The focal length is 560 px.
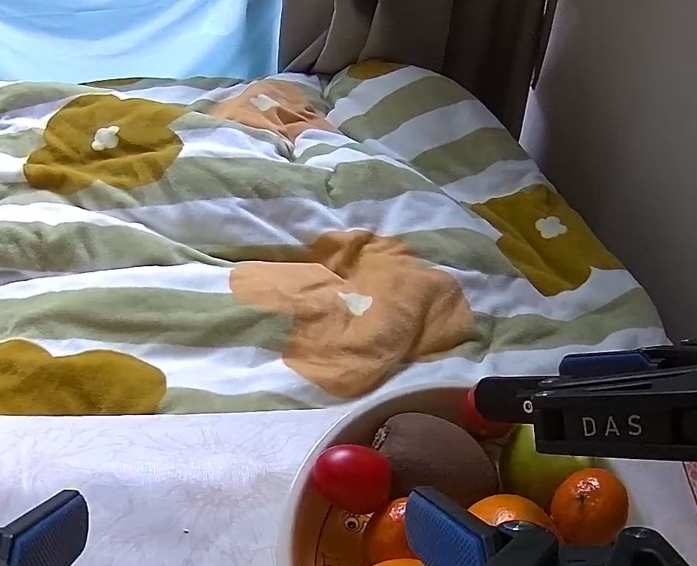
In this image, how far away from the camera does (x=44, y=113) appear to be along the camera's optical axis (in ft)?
2.758

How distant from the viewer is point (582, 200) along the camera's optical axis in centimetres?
116.5

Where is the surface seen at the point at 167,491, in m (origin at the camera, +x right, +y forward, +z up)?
(-0.089, 0.254, -0.104)

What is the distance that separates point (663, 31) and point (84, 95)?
1.068 meters

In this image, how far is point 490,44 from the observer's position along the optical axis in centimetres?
125.1

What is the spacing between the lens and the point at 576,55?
1.122 metres

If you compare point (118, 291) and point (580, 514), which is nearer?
point (580, 514)

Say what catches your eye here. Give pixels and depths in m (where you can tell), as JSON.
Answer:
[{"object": "small red tomato", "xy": [350, 477], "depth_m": 0.235}, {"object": "brown kiwi", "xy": [434, 462], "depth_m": 0.249}, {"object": "flowery cloth", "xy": [144, 471], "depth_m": 0.260}, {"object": "green apple", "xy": [538, 468]}, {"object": "little orange", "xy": [588, 505], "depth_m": 0.213}, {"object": "bowl", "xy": [301, 524], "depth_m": 0.227}]

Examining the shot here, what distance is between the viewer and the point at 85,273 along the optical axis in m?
0.618

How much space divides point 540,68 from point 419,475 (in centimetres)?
127.0

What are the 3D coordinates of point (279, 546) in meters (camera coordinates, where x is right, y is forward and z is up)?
(-0.026, 0.210, -0.108)

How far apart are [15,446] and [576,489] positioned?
0.944 ft

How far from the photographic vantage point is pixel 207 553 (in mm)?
233

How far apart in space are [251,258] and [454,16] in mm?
858

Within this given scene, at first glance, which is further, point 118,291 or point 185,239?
point 185,239

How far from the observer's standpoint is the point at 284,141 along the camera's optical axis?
88.9 centimetres

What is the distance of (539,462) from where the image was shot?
251 mm

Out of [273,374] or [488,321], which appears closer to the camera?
[273,374]
